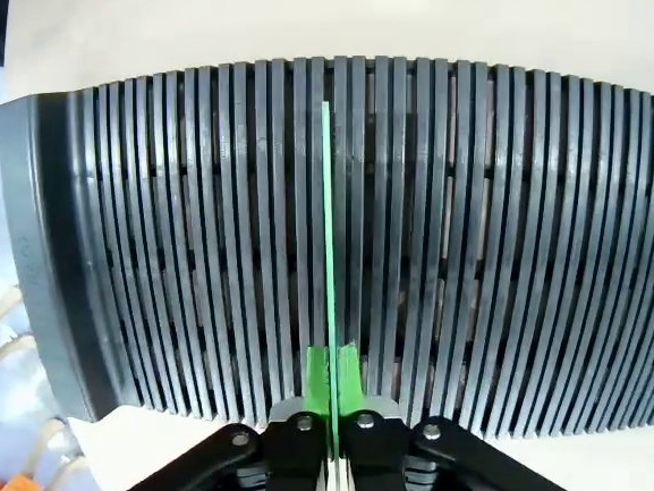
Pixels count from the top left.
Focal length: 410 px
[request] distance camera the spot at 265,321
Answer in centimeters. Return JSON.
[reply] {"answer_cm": 18.5}
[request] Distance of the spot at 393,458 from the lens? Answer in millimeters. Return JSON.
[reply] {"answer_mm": 90}
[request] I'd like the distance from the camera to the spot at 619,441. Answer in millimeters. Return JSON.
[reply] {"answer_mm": 192}
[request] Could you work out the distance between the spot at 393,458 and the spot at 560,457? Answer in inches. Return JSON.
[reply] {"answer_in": 7.4}
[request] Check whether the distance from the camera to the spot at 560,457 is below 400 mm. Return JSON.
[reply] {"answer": true}
